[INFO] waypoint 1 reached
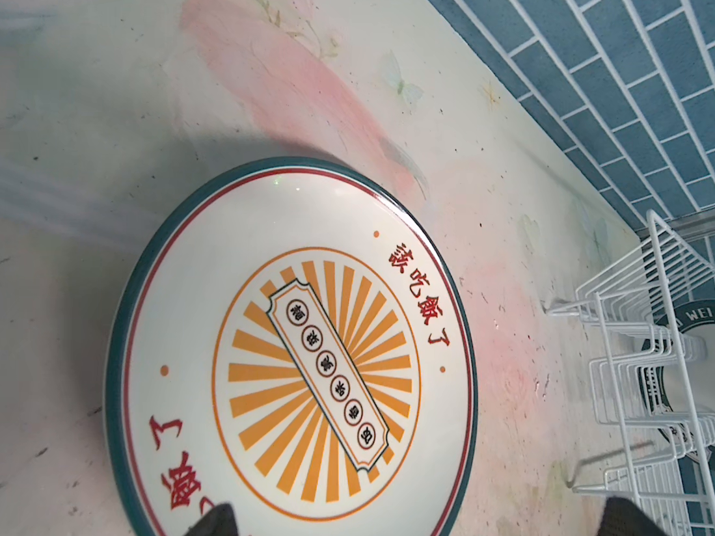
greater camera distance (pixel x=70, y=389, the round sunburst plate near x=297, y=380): round sunburst plate near x=297, y=380
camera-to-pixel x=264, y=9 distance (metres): 0.265
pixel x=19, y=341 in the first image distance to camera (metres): 0.162
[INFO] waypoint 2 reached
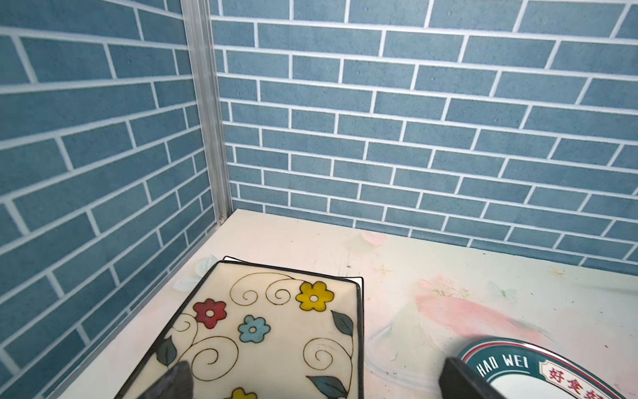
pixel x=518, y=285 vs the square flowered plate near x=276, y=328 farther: pixel x=518, y=285
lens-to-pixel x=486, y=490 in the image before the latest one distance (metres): 0.296
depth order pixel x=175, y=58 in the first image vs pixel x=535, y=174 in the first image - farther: pixel x=535, y=174 in the first image
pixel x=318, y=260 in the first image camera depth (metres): 0.244
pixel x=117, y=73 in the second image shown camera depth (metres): 0.343
